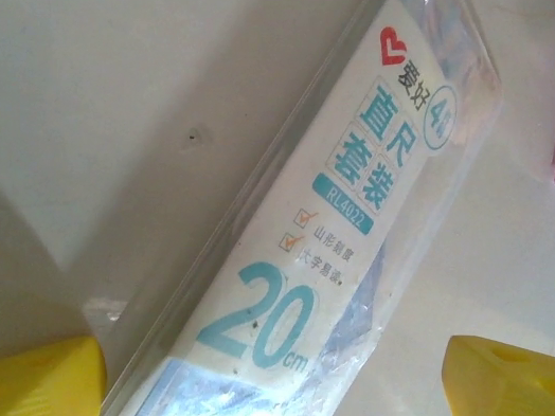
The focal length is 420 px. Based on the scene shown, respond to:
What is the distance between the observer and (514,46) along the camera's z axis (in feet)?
0.536

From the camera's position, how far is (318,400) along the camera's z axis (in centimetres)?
14.3

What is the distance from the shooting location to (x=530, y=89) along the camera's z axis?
7.07 inches

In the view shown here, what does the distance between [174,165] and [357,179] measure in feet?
0.170

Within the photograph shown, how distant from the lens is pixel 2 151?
0.073 m

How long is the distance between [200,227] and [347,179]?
0.043 meters

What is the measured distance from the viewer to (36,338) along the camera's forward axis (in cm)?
8.5

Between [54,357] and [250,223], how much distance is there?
0.164 feet

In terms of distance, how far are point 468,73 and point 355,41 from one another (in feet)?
0.196

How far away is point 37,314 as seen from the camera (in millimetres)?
84

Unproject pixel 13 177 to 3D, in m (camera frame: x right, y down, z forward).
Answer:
(-0.049, -0.006, 0.075)

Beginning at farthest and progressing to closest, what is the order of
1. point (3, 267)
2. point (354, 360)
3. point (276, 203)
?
1. point (354, 360)
2. point (276, 203)
3. point (3, 267)

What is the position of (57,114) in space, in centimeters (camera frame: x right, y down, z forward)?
(-4.1, -1.8, 7.7)

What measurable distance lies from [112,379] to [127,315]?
0.053 ft

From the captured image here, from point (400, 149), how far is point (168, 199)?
71 millimetres

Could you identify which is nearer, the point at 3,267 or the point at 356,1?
the point at 3,267

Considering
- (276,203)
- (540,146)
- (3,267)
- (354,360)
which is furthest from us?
(540,146)

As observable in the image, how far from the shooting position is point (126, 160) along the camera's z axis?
0.283 ft

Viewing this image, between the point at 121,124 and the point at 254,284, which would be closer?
the point at 121,124

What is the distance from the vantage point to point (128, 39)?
81mm

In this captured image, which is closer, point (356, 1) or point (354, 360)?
point (356, 1)

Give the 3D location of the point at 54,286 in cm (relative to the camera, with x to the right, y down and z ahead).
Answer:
(-4.6, 1.6, 8.4)

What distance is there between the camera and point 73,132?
0.259 feet
